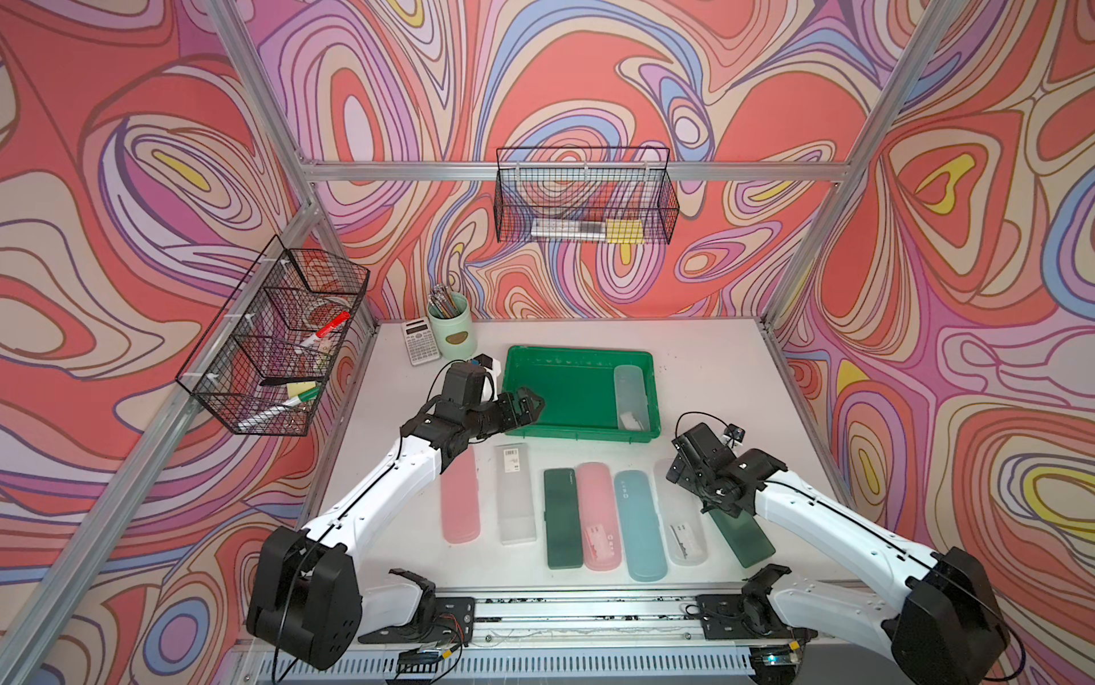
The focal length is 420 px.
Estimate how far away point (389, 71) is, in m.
0.791
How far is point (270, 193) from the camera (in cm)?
83.6
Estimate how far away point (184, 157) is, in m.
0.640
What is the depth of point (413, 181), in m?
0.958
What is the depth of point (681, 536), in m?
0.830
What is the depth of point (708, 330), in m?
1.236
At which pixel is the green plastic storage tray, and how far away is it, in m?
(576, 385), 1.102 m
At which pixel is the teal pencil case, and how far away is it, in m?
(643, 547), 0.822 m
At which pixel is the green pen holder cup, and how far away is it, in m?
(448, 314), 1.067 m
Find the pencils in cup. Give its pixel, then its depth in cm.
(439, 298), 104.3 cm
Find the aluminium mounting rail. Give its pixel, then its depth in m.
(645, 618), 0.773 m
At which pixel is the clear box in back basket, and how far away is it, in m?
(544, 229), 0.833 m
